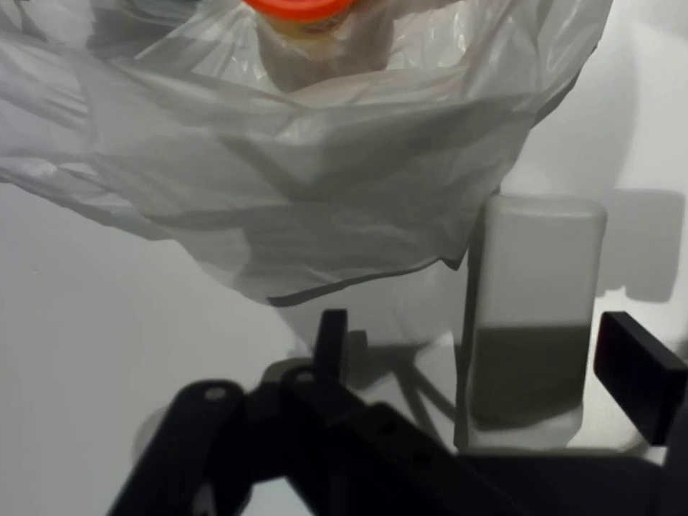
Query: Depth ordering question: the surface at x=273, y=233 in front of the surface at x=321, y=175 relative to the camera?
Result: No
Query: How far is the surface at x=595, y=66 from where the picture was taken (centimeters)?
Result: 18.5 cm
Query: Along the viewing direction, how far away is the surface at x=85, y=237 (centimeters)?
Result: 25.9 cm
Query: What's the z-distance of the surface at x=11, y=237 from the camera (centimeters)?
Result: 27.3 cm
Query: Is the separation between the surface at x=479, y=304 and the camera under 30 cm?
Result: Yes
